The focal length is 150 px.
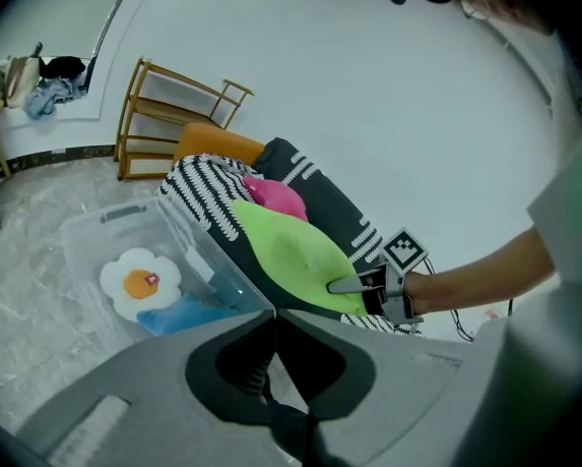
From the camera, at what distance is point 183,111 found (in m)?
0.783

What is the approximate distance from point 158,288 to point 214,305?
247 millimetres

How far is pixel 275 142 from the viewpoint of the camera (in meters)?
0.988

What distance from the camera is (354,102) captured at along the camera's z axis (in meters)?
0.791

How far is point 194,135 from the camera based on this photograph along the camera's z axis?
0.504 meters

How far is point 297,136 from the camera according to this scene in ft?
3.263

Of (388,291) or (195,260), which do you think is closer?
(388,291)

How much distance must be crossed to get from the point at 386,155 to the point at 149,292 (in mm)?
1400

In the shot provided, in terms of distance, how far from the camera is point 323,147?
3.134 feet

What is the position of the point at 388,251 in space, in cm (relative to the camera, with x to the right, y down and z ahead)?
(17.3, 3.2, 25.1)

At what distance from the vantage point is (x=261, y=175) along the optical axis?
3.317 ft

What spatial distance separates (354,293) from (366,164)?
2.914 feet

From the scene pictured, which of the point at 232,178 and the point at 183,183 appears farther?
the point at 232,178

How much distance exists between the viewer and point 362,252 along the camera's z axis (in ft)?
3.122

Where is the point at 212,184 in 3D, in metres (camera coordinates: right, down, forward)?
(-0.324, -0.206, 0.576)

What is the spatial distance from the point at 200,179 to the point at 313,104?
92.2cm

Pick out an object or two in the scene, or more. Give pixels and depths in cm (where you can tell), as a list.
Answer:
- orange cushion (210, 140): 58.0 cm
- wooden rack (174, 104): 72.4 cm
- bin (107, 225)

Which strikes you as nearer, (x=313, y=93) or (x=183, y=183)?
(x=183, y=183)
